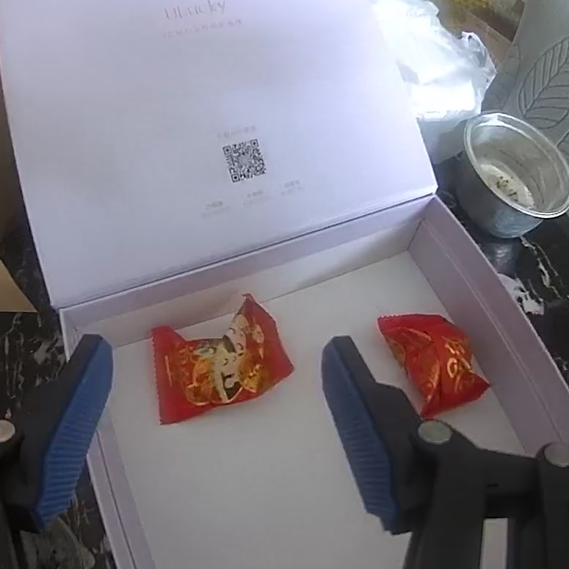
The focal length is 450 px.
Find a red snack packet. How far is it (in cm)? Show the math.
Location: (199, 373)
Endpoints: (155, 380), (279, 336)
Apparent size = sqrt((279 - 155)^2 + (380 - 336)^2) = 132 px
True size ≈ 6.9 cm
Depth = focal length * true size / apparent size = 450 * 6.9 / 132 = 23.5 cm
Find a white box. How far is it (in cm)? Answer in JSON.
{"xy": [252, 559], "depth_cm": 17.6}
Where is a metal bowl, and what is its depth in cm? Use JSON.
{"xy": [513, 175], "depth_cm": 31.6}
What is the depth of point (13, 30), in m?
0.21
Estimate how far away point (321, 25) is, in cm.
23.9
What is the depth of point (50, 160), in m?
0.21
